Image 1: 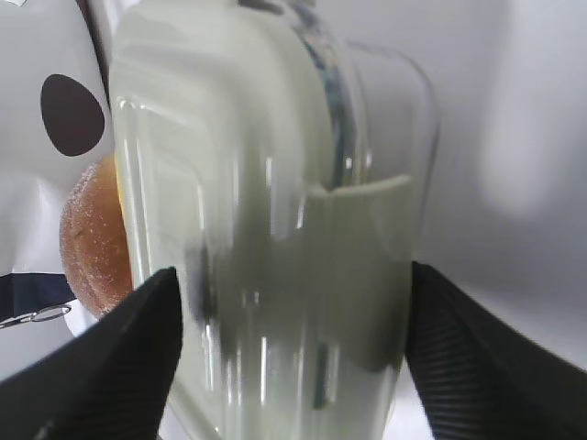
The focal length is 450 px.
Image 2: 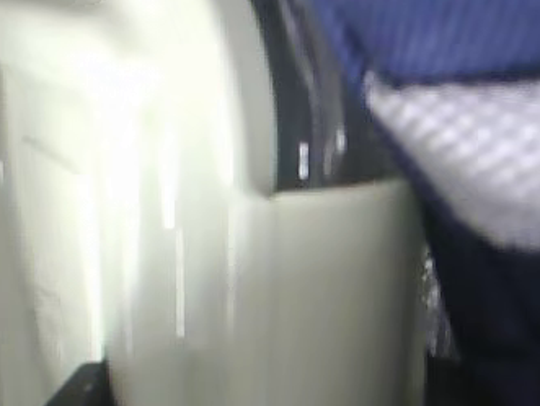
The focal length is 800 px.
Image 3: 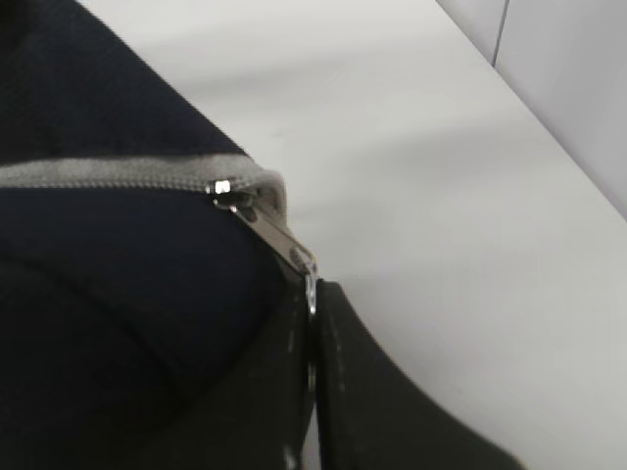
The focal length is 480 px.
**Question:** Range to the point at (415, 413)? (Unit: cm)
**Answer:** around 6.8 cm

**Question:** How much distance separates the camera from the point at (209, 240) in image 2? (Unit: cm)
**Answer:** around 8.6 cm

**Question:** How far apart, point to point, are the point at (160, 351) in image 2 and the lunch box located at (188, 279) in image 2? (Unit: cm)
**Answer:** around 1.1 cm

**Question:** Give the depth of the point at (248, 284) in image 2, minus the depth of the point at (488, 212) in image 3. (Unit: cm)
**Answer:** -23.5 cm

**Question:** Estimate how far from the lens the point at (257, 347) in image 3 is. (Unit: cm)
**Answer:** around 8.8 cm

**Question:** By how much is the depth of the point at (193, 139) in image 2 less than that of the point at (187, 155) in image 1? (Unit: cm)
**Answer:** 2.5 cm

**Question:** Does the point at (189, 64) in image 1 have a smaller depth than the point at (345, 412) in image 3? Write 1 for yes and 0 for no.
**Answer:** 0

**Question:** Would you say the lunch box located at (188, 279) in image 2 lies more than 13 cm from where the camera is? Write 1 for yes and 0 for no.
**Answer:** 0

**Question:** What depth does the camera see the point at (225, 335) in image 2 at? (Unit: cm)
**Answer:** around 8.7 cm

